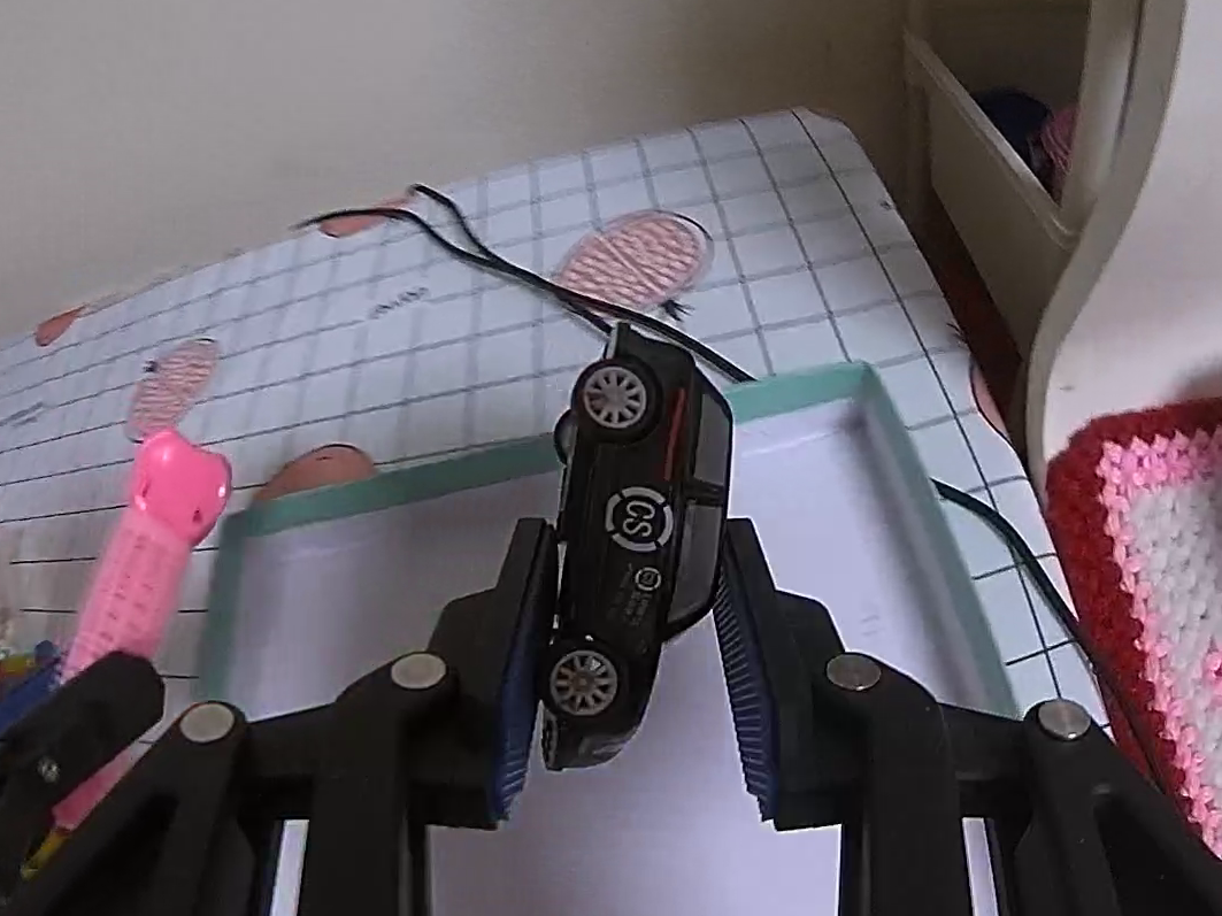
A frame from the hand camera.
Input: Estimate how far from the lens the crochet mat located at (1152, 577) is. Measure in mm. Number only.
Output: 175
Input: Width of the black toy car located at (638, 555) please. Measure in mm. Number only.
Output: 25
